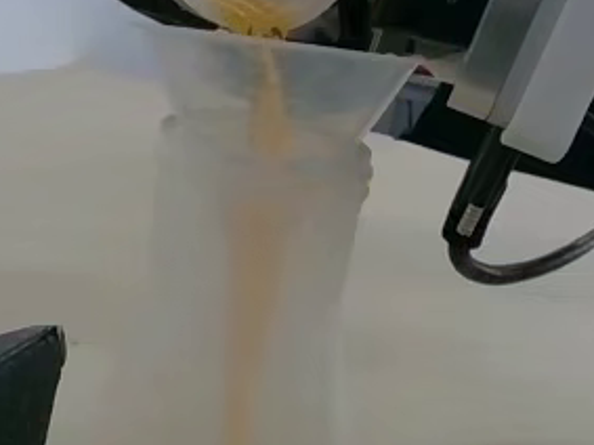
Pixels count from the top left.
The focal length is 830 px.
Prompt: Quick one: how much further out is the surface at x=452, y=78 than the surface at x=30, y=429? No need to be exact. Answer in a sentence.
Response: Compared with the surface at x=30, y=429, the surface at x=452, y=78 is farther from the lens by 5 in.

Prompt: Which is the far one, the surface at x=1, y=349 or the surface at x=488, y=93? Answer in a sentence.
Response: Checking the surface at x=1, y=349 against the surface at x=488, y=93, the farther from the camera turns out to be the surface at x=488, y=93.

Prompt: quick q: the surface at x=578, y=93 farther from cam than the surface at x=9, y=420?
Response: yes

Prompt: Report the depth value at the surface at x=448, y=11. No need to be exact. Answer in a sentence.
Response: From the lens, the surface at x=448, y=11 is about 8 in away.

Prompt: Straight-line distance, the surface at x=448, y=11 to the surface at x=1, y=349? No need to be exact. Reply in plain English.
Response: Straight-line distance, the surface at x=448, y=11 to the surface at x=1, y=349: 6 in.

